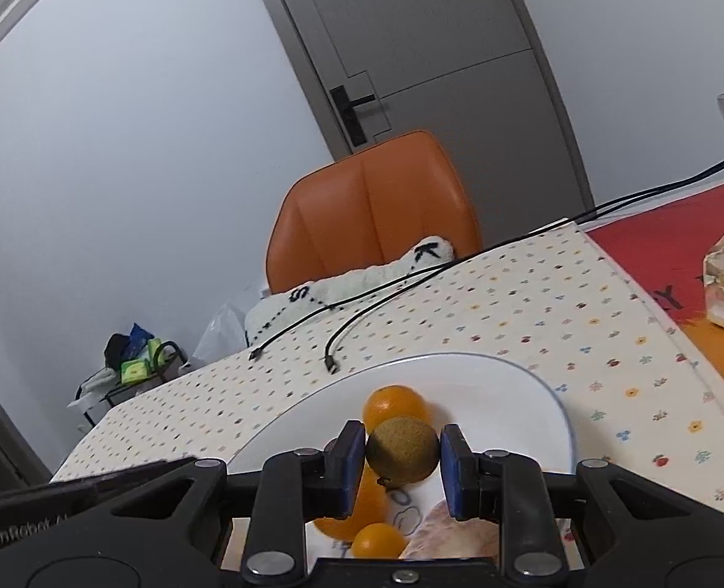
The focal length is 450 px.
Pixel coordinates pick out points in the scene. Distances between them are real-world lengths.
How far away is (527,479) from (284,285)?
0.899 meters

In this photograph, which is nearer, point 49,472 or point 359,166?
point 359,166

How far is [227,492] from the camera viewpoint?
88mm

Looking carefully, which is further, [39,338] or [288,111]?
[39,338]

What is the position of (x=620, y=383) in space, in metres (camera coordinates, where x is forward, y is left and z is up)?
(0.230, -0.149, -0.051)

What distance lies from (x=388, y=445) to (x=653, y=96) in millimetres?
1160

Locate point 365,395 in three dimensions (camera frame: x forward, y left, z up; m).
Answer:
(0.293, -0.002, -0.066)

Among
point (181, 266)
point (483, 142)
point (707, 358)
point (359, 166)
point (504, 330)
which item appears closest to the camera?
point (707, 358)

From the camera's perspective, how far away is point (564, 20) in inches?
45.37

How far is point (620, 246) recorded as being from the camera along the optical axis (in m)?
0.384

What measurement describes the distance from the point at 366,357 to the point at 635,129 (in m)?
1.111

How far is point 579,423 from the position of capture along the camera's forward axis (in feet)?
0.727

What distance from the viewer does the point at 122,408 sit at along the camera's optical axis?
23.94 inches

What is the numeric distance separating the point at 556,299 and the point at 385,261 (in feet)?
1.939

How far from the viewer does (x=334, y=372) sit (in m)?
0.412

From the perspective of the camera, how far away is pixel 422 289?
0.507 metres

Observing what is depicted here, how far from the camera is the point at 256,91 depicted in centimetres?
160.4

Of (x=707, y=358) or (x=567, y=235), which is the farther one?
(x=567, y=235)

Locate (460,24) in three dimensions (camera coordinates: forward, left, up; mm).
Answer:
(1443, -336, 1001)

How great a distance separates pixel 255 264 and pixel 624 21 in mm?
1567

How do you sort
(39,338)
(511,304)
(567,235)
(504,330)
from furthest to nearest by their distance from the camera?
1. (39,338)
2. (567,235)
3. (511,304)
4. (504,330)

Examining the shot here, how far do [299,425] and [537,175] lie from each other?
160.5 centimetres

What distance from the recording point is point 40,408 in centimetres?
225.2
